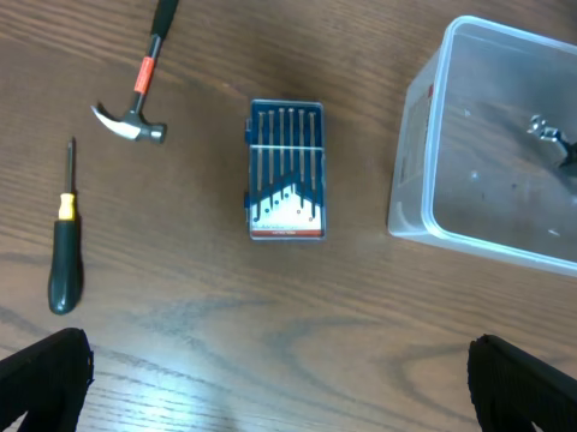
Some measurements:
Prompt: Is the spot at pixel (194,85) nearer than 0.2 meters to the camera or not?
a. Yes
b. No
Response: b

Prompt: Give me the range from the camera to the spot at pixel (380,264).
a. 0.372 meters
b. 0.043 meters
c. 0.181 meters
d. 0.088 meters
Response: a

Prompt: Assess if the spot at pixel (54,372) is at a larger distance from the camera than the spot at pixel (191,341).
a. Yes
b. No
Response: b

Prompt: Where along the depth axis is the spot at pixel (528,255), counting from the camera?
a. 1.570 meters
b. 0.515 meters
c. 0.899 meters
d. 0.295 meters
Response: d

Prompt: How far is it from the spot at pixel (46,90) over to the spot at pixel (54,372)?
a. 0.348 meters
b. 0.528 meters
c. 0.229 meters
Response: a

Prompt: How far back from the lens is the spot at pixel (402,413)?
a. 0.507 meters
b. 0.354 meters
Response: b

